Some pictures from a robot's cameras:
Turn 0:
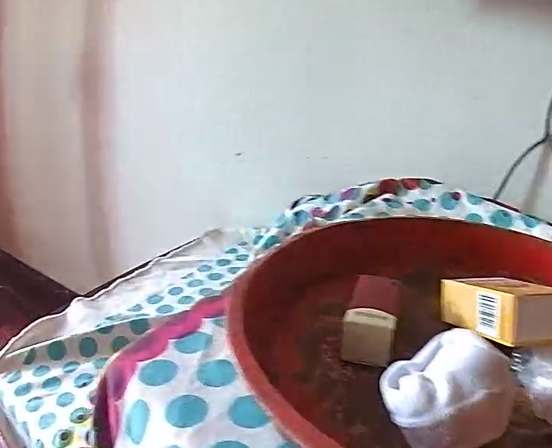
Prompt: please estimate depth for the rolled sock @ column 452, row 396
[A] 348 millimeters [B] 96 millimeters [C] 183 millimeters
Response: C

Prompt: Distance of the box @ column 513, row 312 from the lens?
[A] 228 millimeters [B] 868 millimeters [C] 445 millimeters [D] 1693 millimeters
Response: A

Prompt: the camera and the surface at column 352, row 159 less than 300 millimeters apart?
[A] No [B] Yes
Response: A

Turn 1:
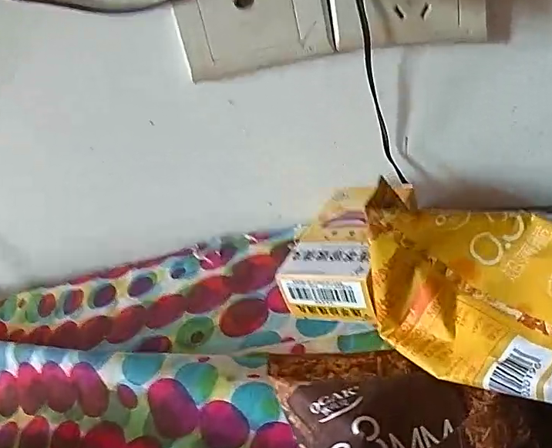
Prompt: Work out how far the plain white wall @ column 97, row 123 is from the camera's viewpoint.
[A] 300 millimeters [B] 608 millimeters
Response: A

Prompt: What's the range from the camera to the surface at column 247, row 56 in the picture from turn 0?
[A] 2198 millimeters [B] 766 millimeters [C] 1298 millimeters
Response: B

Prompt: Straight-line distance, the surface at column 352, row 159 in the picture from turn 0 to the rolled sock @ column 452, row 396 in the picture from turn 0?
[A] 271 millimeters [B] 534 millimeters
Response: B

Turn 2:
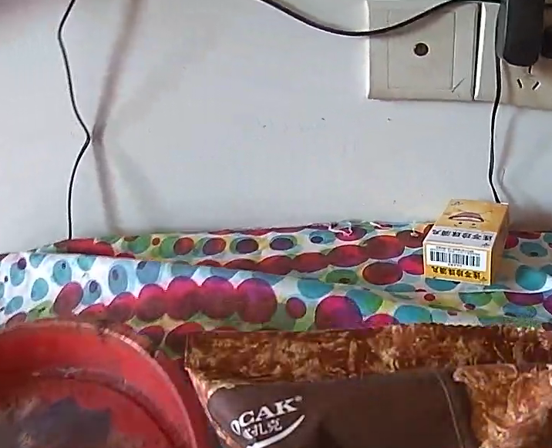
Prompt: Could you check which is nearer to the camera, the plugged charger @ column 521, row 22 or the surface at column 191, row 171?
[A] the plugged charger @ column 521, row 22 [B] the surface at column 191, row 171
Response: A

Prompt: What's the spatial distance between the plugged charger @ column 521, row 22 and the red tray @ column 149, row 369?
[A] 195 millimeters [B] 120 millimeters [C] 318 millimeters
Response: C

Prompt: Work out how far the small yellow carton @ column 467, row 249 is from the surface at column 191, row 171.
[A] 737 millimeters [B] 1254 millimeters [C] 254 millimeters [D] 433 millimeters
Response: C

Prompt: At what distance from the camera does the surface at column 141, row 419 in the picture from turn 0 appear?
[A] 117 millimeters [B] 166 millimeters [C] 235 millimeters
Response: C

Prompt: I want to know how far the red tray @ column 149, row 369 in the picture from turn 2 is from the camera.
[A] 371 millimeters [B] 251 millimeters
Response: B

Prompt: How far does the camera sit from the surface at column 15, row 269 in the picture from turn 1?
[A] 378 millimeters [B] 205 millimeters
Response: A

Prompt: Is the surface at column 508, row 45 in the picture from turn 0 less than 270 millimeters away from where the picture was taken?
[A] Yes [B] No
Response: B

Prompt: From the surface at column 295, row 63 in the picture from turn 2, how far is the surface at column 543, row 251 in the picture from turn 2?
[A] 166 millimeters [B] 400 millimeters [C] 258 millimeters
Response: C

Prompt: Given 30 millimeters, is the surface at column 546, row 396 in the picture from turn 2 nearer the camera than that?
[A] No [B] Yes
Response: A

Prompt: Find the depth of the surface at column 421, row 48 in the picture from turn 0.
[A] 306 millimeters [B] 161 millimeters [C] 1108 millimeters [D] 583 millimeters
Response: D

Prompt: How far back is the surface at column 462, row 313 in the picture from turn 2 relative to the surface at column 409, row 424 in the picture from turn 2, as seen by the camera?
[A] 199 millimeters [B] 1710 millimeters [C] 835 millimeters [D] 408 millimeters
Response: A

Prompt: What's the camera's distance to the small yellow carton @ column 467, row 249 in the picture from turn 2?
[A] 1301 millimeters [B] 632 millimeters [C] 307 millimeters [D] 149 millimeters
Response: C

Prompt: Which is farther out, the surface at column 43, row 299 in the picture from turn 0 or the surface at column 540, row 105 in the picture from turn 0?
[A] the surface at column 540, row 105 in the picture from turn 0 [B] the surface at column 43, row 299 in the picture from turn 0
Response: B

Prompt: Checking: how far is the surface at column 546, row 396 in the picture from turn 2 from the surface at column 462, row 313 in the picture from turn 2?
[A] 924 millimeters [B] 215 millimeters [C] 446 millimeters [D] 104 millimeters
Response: B

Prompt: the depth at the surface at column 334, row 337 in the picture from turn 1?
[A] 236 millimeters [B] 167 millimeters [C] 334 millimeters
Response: A

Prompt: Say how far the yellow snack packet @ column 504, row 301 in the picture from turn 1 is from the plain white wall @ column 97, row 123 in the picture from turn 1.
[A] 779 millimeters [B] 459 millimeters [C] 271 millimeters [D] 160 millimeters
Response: C

